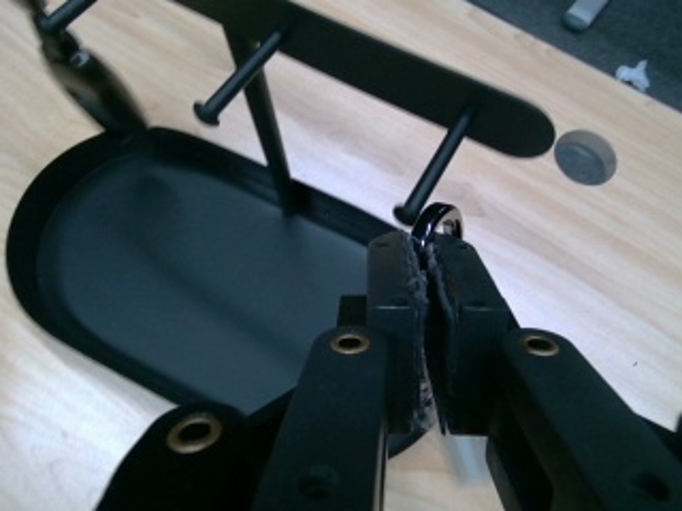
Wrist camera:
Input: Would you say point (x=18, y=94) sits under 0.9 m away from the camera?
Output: yes
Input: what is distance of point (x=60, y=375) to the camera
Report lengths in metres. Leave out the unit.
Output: 0.300
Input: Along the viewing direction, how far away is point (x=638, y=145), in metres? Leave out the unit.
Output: 0.349
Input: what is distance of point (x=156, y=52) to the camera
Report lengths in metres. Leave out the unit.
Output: 0.378
